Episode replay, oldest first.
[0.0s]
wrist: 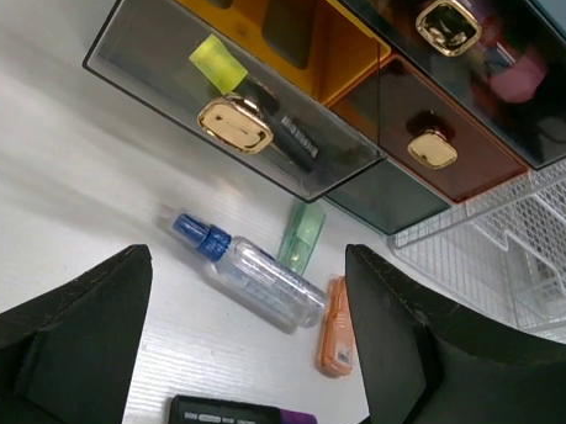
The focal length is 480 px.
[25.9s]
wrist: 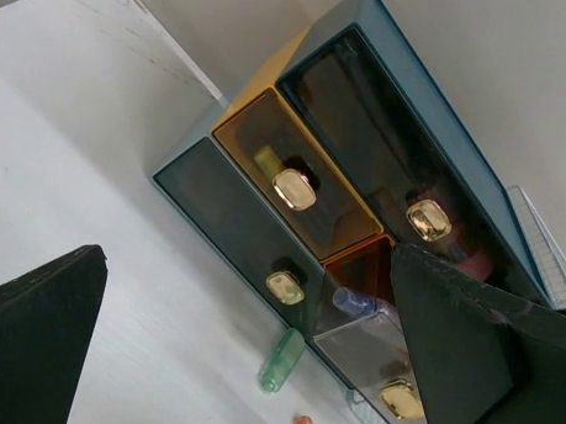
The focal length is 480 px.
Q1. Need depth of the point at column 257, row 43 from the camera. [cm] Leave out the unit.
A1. 63

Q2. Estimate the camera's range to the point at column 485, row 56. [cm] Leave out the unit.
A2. 60

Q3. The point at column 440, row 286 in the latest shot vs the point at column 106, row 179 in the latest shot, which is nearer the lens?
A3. point at column 440, row 286 in the latest shot

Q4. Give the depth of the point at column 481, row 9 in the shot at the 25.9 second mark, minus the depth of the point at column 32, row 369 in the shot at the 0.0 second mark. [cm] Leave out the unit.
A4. 49

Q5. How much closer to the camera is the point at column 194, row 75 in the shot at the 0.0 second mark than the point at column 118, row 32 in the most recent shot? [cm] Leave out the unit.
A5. 16

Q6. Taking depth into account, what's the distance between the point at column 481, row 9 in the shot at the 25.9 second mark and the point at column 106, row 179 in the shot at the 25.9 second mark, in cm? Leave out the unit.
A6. 47

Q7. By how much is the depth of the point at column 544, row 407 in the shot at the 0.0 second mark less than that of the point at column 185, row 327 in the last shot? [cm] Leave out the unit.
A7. 35

